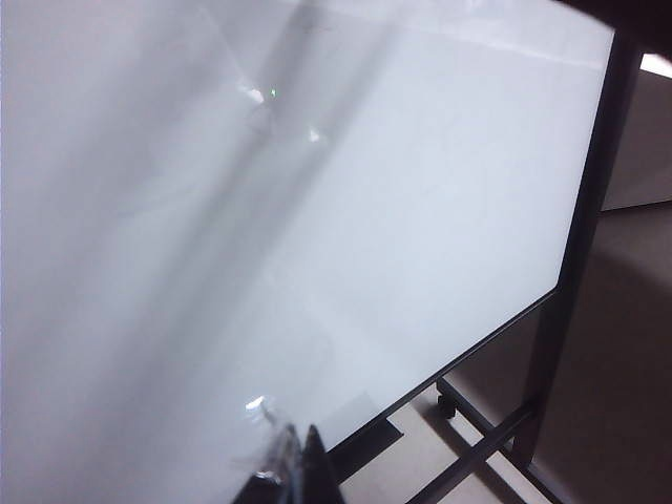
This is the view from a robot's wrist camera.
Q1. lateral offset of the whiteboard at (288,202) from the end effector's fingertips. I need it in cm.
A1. left by 3

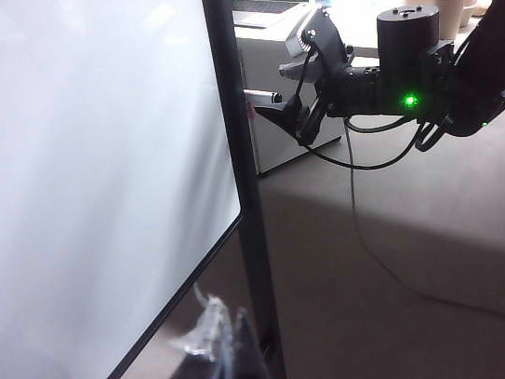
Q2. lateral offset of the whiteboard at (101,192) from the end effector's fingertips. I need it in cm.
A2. left by 15

